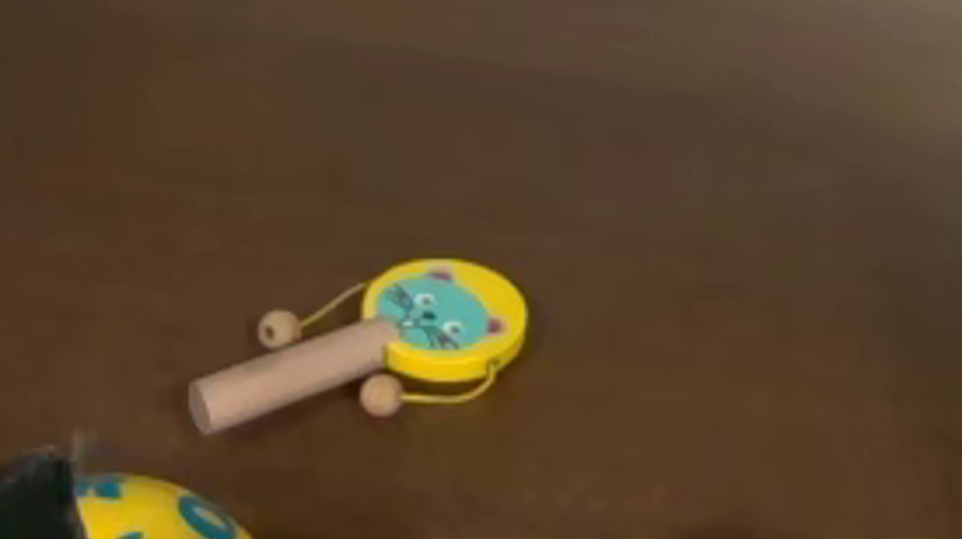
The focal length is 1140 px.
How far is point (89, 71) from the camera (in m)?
0.46
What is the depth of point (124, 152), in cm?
41.1
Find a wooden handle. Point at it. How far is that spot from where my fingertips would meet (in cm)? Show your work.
Where the fingertips would meet: at (630, 510), depth ≈ 9.5 cm
Wooden handle: at (267, 383), depth ≈ 30.5 cm
Forward = object depth - fingertip depth = 30.5 - 9.5 = 21.0 cm
Right of the fingertips ≈ -10.0 cm
Down from the fingertips ≈ 4.0 cm
Distance = √(forward² + right² + down²) = √(21.0² + (-10.0)² + 4.0²) = 23.6 cm
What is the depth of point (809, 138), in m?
0.48
